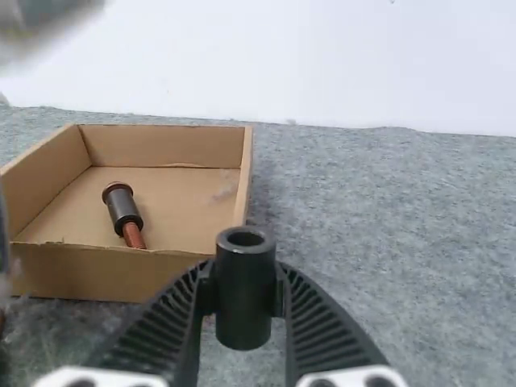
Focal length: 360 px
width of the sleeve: 0.8 inches
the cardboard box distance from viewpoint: 12.0 inches
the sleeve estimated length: 1.6 inches
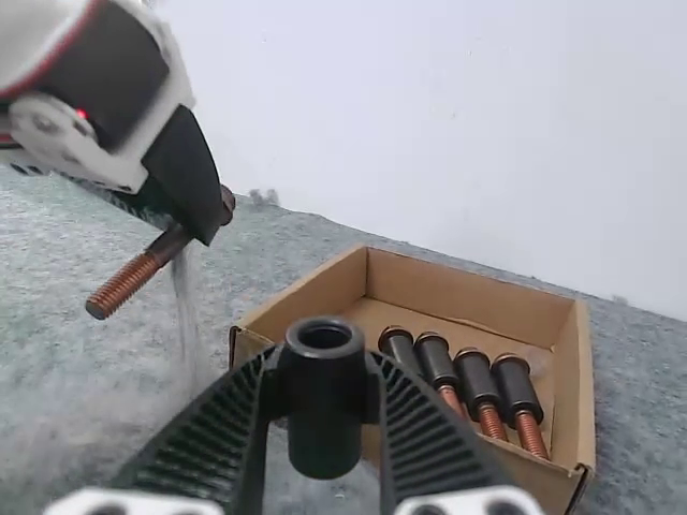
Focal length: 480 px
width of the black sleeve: 0.8 inches
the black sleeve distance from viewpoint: 4.3 inches
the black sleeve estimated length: 1.6 inches
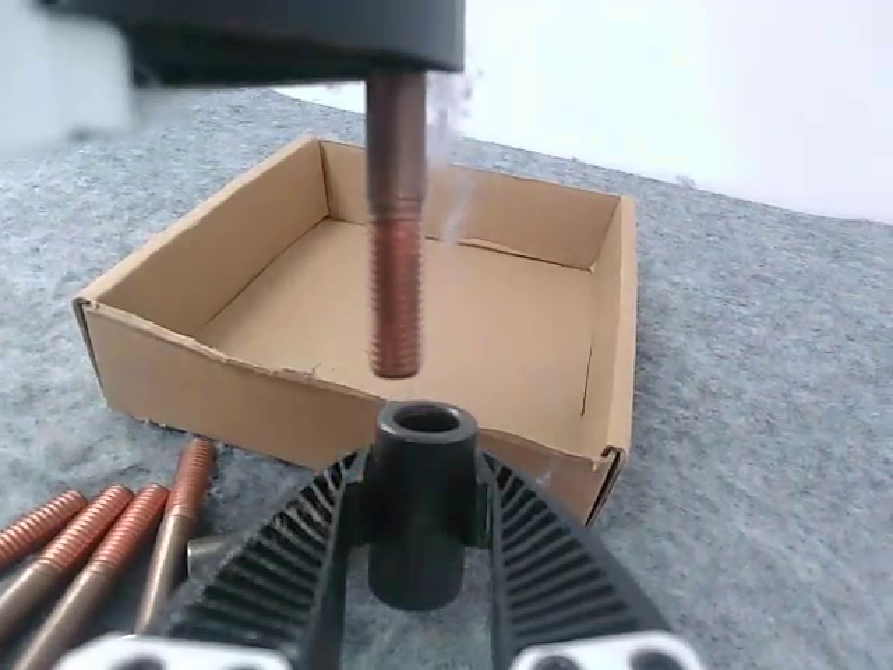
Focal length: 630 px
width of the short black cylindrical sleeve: 0.7 inches
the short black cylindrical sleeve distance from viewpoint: 4.4 inches
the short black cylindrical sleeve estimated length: 1.5 inches
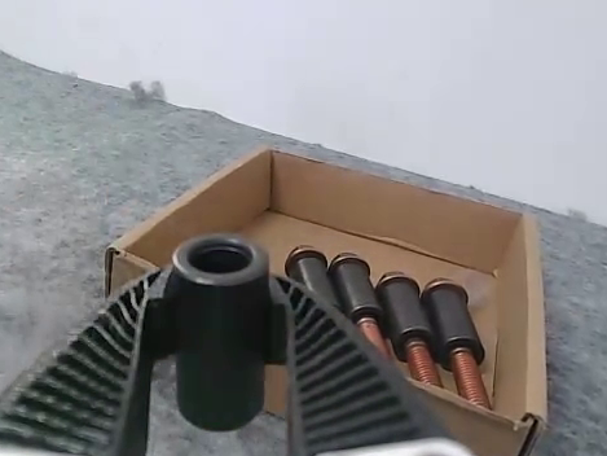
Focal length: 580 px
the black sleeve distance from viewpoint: 4.3 inches
